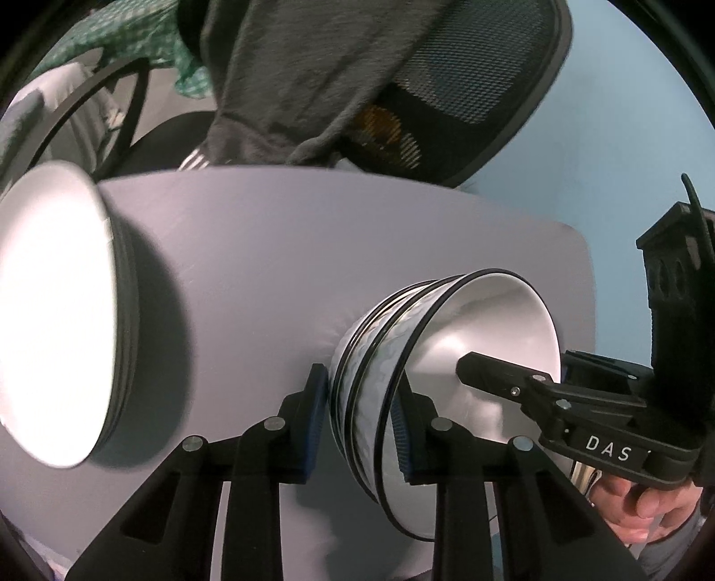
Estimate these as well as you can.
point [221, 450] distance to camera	0.068 metres.
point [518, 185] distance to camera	0.423 metres.
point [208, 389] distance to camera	0.141 metres.
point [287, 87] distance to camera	0.250 metres.
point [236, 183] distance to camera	0.150 metres.
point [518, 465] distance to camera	0.056 metres.
